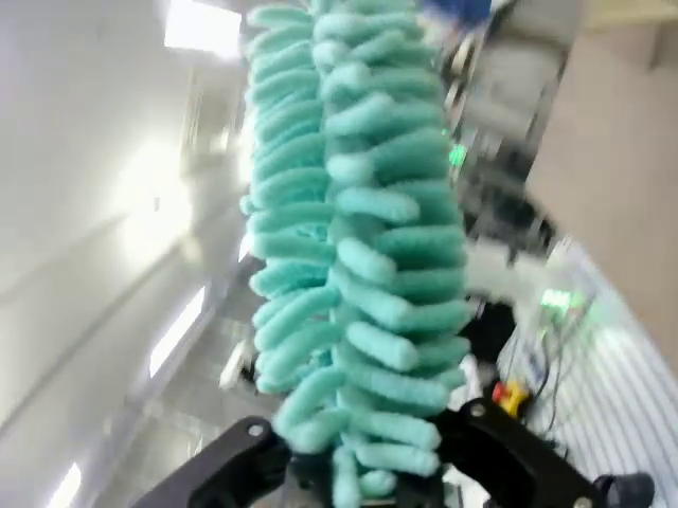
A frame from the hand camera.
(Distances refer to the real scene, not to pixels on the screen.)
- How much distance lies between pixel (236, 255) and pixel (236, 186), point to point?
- about 2.8 feet
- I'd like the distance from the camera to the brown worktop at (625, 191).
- about 1.7 feet
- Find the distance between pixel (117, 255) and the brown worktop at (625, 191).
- about 7.8 feet
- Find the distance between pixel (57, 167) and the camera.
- about 4.4 feet
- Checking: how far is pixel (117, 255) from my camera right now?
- about 6.6 feet
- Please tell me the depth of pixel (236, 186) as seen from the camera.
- about 11.8 feet
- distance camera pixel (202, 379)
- about 9.9 feet
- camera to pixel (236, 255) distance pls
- about 13.5 feet
